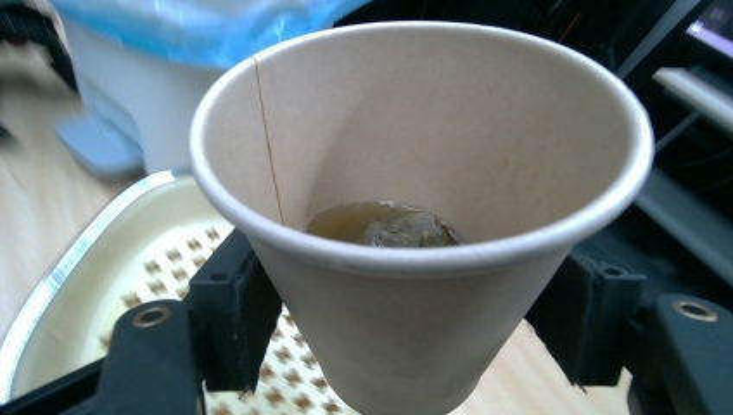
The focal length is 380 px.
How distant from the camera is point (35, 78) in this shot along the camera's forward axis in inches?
14.23

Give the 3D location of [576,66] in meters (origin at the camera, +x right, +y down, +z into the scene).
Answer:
(0.038, -0.025, 0.068)

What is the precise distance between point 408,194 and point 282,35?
0.152 metres

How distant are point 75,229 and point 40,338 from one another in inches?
3.31

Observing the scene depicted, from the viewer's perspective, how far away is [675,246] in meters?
1.751

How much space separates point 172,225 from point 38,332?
0.107 metres

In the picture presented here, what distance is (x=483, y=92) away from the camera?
0.283 feet

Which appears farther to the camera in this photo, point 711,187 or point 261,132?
point 711,187

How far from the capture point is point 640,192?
164.0 centimetres

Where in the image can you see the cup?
(415, 215)

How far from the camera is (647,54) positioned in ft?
4.647

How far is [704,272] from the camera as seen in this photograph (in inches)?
66.47

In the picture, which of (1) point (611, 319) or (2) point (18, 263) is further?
(2) point (18, 263)

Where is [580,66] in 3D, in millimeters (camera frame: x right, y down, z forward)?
(38, -25, 67)

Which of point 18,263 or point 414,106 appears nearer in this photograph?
point 414,106

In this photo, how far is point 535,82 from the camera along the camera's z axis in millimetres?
76

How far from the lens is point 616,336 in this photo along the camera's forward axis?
0.071 metres

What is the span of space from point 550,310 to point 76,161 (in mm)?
374
